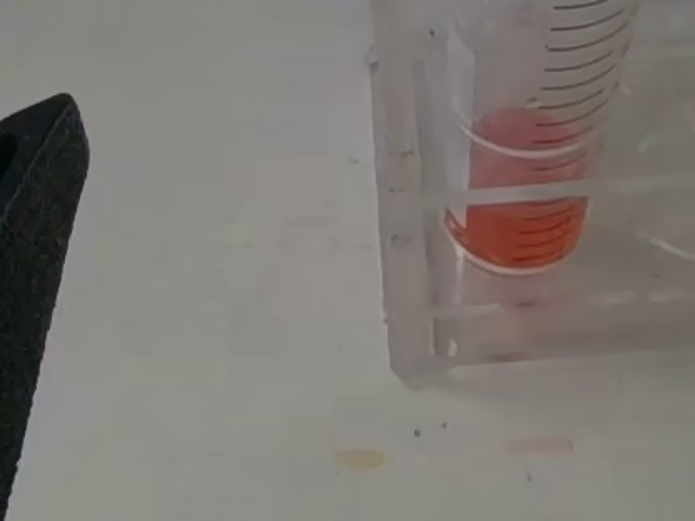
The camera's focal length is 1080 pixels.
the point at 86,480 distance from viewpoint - 23.1 cm
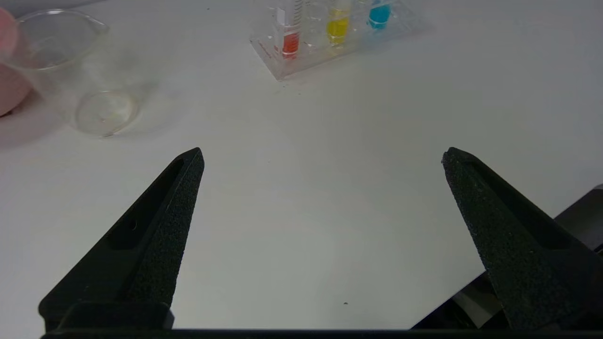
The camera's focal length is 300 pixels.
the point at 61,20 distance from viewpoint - 28.6 cm
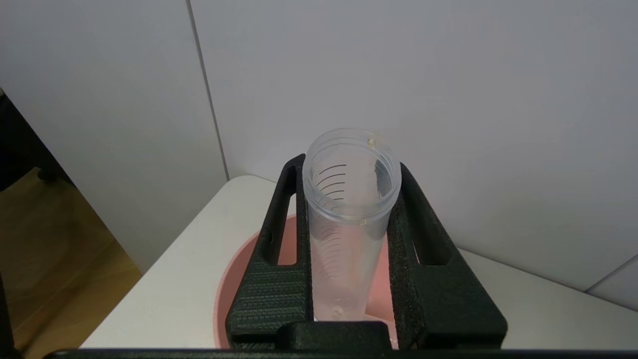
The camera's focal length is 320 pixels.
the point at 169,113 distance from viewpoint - 37.5 cm
